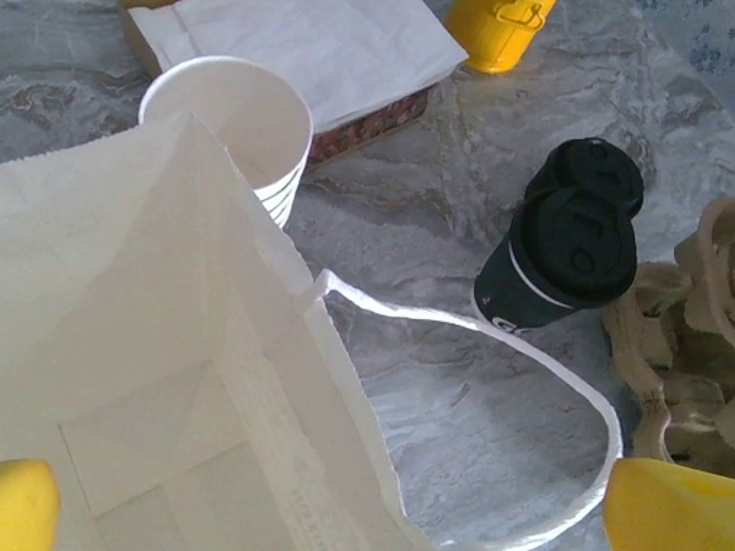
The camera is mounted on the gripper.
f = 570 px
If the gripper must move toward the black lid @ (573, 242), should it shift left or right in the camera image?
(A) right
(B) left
A
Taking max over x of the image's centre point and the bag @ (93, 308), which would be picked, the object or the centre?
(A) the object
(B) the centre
B
